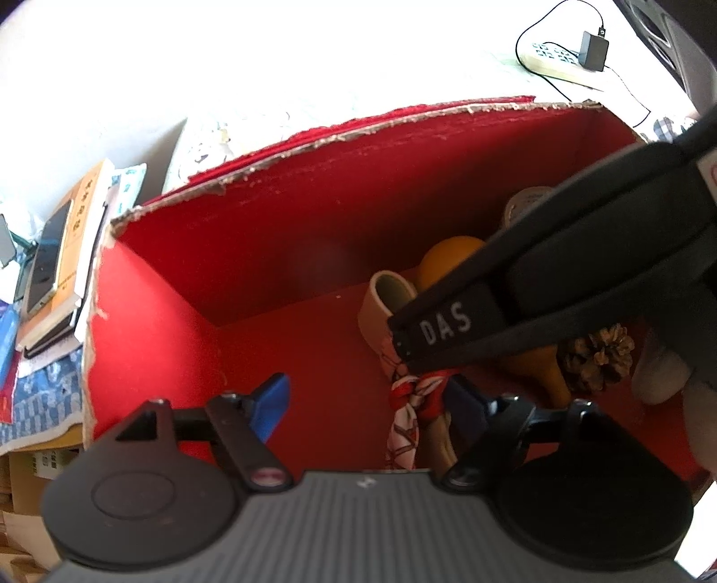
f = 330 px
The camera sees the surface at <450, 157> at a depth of 16.1 cm.
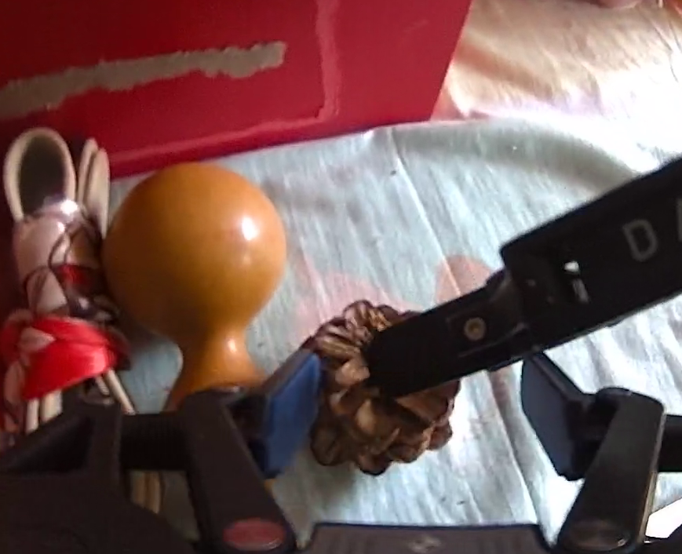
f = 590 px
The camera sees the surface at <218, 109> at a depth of 19.7 cm.
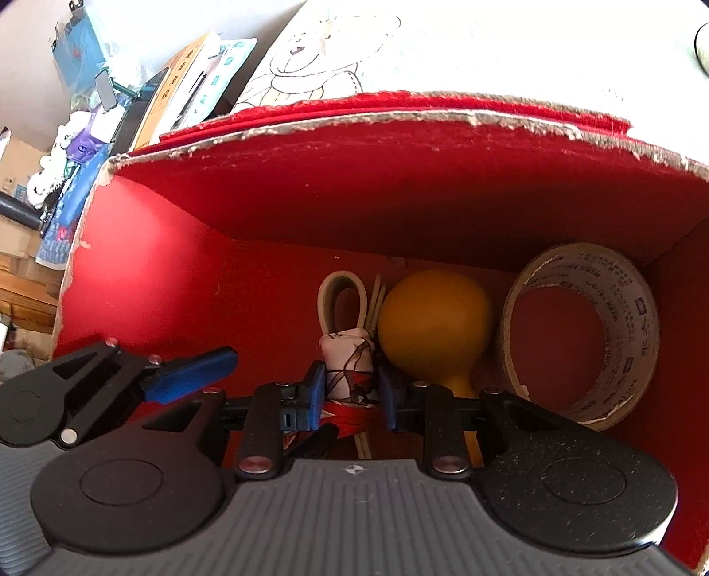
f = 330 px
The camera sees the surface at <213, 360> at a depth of 15.7 cm.
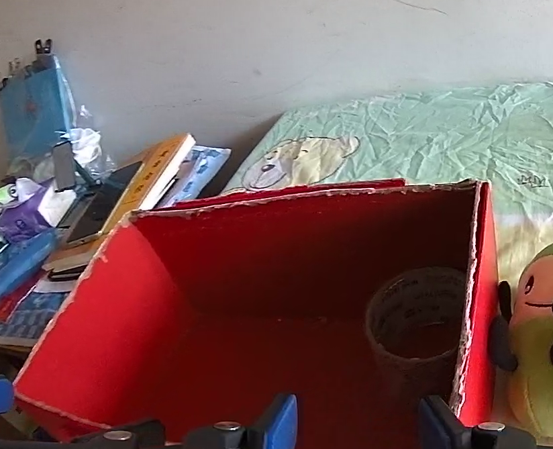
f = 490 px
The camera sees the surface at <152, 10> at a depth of 76.2 cm.
